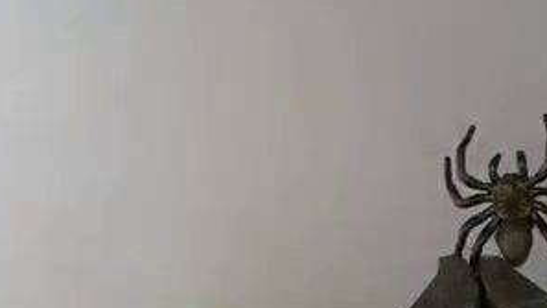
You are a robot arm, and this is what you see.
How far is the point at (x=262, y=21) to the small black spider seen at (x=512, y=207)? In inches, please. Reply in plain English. Going straight from the point at (x=262, y=21) to the small black spider seen at (x=512, y=207) covers 3.4 inches.
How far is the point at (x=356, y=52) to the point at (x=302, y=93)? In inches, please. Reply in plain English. Going straight from the point at (x=356, y=52) to the point at (x=302, y=93) covers 0.8 inches.
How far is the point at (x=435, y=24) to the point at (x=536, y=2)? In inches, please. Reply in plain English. Going straight from the point at (x=435, y=24) to the point at (x=536, y=2) covers 1.0 inches.
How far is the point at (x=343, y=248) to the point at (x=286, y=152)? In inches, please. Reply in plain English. Going straight from the point at (x=343, y=248) to the point at (x=286, y=152) covers 1.2 inches.
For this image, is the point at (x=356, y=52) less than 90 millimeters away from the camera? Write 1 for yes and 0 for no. 0
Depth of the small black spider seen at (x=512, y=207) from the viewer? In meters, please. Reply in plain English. The depth of the small black spider seen at (x=512, y=207) is 0.128 meters.
